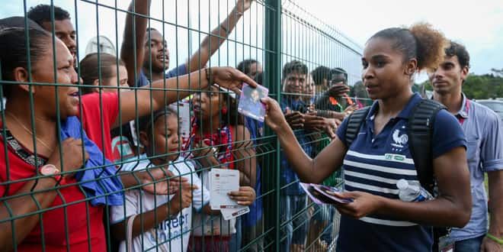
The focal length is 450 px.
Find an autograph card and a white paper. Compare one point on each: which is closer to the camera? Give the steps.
Autograph card: pixel (331, 193), depth ≈ 154.4 cm
White paper: pixel (223, 188), depth ≈ 184.7 cm
Compare the depths: 154.4 < 184.7
Closer to the camera: autograph card
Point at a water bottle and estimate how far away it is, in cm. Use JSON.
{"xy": [412, 192], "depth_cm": 159.1}
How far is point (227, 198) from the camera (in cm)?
187.0
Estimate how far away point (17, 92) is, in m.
1.300
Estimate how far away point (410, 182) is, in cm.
160.6
